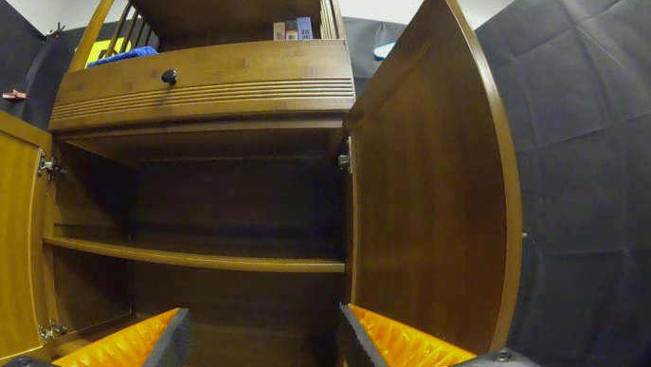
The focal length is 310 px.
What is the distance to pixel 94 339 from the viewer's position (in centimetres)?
42.4

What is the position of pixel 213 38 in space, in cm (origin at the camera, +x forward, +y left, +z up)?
(86.7, 35.4, 55.9)

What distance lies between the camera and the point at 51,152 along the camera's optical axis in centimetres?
37.9

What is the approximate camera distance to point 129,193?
632mm

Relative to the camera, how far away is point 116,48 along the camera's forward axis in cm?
66.6

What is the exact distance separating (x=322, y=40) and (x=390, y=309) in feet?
1.481

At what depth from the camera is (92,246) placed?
362 millimetres

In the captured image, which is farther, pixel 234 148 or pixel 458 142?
pixel 234 148

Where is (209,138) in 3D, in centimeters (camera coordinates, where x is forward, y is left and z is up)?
(47.8, 19.2, 8.5)

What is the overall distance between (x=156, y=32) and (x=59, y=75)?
511mm

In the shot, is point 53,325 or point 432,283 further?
point 53,325

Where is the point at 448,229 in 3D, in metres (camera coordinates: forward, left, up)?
(0.183, -0.080, -0.033)

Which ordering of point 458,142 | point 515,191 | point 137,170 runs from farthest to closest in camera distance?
point 137,170, point 458,142, point 515,191

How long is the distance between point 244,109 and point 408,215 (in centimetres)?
29.6

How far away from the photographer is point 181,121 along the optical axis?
42.0 centimetres

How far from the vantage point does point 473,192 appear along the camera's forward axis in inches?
6.22

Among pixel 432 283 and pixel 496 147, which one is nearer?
pixel 496 147

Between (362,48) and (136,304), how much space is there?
132.6 centimetres

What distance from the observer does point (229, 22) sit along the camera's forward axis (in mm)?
834

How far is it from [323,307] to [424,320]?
564 millimetres

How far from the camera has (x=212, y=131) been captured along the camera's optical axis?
16.93 inches

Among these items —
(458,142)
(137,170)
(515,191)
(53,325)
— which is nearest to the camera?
(515,191)

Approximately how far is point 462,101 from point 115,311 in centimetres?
81.5
